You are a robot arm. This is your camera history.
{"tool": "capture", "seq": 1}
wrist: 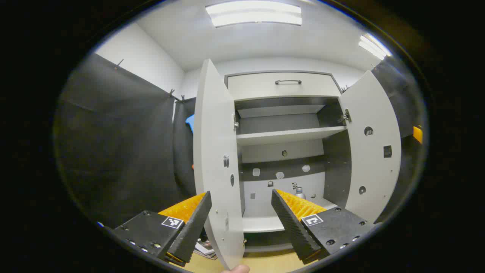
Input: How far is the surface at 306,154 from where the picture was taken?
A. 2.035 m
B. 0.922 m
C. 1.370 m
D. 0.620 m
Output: D.
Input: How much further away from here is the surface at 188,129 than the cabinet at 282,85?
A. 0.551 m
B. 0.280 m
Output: A.
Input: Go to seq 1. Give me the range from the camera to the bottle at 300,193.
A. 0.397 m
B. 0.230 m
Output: A.
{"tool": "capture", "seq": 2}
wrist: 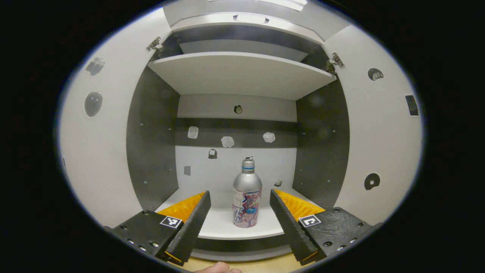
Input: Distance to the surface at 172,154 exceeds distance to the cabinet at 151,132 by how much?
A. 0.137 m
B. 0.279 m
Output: A.
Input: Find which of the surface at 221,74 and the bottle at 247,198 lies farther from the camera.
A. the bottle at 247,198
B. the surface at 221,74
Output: B.
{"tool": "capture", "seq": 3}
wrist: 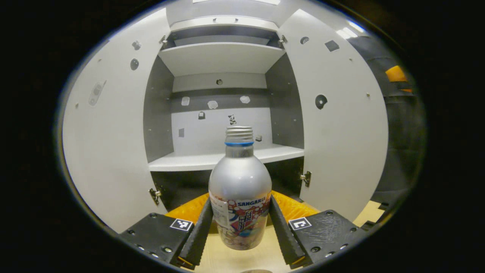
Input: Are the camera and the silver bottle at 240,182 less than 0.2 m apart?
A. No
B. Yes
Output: B.
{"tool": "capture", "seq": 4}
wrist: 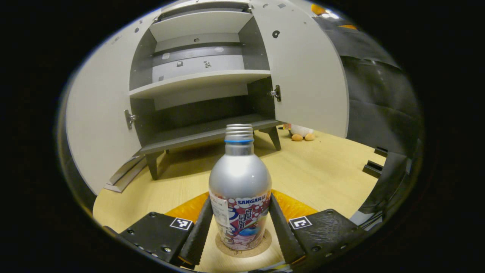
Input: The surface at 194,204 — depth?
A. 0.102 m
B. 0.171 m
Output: A.
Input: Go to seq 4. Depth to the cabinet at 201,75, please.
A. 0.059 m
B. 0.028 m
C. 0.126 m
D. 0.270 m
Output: D.
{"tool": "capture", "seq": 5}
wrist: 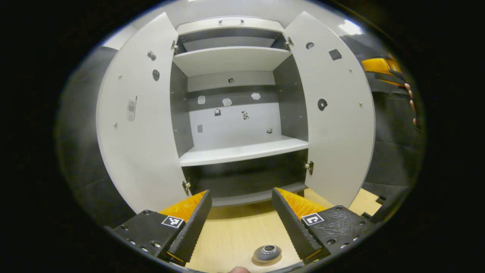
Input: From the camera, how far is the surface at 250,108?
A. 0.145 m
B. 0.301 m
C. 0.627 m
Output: C.
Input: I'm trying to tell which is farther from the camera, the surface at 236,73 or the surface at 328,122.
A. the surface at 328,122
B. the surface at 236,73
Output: B.
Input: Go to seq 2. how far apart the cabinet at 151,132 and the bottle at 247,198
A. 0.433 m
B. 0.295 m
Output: B.
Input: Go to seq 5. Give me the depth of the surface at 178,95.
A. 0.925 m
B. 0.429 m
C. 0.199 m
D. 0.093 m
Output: B.
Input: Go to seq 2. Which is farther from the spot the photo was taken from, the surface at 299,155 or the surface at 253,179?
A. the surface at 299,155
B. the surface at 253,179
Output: A.
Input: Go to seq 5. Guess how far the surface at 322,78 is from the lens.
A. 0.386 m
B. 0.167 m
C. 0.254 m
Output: C.
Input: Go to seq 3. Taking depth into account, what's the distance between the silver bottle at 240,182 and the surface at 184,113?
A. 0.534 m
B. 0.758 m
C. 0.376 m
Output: A.
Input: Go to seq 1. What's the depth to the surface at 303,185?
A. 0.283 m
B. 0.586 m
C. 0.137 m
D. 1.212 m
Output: B.
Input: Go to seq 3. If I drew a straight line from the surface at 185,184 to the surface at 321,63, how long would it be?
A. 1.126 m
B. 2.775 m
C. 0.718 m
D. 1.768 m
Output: C.
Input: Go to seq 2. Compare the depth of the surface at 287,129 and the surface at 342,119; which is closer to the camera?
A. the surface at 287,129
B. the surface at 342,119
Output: B.
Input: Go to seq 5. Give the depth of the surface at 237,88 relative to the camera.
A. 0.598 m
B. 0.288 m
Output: A.
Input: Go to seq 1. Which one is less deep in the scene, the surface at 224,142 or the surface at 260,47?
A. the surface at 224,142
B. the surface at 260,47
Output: A.
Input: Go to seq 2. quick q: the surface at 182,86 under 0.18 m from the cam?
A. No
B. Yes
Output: A.
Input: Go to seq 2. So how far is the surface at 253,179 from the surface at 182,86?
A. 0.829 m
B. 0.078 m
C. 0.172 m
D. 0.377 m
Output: D.
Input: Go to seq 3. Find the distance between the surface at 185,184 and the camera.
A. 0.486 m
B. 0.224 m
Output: A.
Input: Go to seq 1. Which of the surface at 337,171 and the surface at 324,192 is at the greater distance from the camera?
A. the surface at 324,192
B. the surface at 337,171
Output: A.
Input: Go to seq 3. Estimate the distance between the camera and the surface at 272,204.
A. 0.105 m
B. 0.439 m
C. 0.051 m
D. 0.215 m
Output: A.
